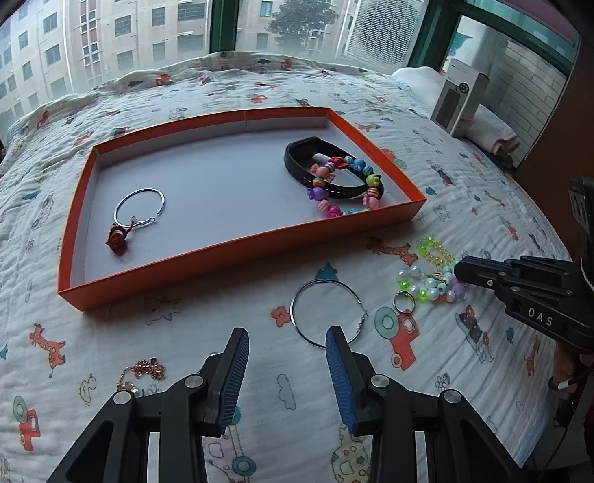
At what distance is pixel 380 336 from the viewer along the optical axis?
0.152 m

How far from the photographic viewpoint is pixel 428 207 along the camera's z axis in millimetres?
252

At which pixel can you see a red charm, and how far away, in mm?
(118, 242), 152 mm

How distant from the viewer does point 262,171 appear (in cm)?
23.6

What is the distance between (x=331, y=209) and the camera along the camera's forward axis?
20.3 centimetres

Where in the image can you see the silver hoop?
(327, 313)

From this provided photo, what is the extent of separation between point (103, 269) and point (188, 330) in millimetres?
88

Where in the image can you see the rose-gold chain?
(144, 369)

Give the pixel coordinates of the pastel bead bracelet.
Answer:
[421,282]

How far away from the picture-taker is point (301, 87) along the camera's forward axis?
427mm

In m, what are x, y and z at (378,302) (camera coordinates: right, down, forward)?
(0.059, 0.042, 0.168)

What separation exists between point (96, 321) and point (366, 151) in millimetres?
302

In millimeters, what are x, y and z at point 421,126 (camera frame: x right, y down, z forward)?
(254, -241, 431)

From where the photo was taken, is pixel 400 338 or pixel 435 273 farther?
pixel 435 273

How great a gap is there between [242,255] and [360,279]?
87 mm

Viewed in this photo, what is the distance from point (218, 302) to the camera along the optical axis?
0.150 meters

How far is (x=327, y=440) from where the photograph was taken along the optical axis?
0.347 feet

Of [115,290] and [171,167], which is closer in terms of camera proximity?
[115,290]

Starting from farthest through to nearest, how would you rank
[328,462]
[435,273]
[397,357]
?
[435,273], [397,357], [328,462]

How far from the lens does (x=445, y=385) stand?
132 mm

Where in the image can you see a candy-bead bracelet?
[318,182]

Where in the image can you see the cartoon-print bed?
(164, 311)

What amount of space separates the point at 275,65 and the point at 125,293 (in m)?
0.553
